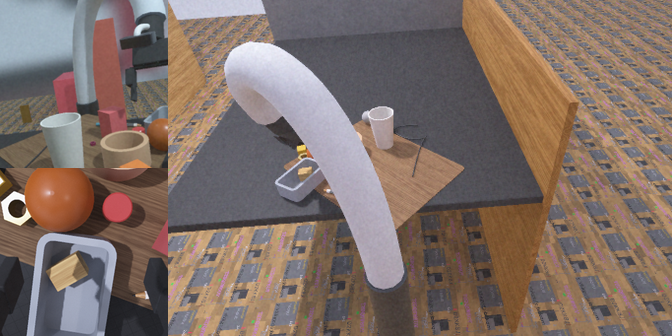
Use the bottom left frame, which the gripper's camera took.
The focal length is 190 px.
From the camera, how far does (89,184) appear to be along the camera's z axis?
0.165 m

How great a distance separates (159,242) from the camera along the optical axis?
0.651 feet

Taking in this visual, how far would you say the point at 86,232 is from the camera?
218 mm

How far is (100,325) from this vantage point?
19.1 cm

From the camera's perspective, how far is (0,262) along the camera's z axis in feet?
0.768

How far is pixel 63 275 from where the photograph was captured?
198 millimetres

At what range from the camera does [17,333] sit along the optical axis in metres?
0.248
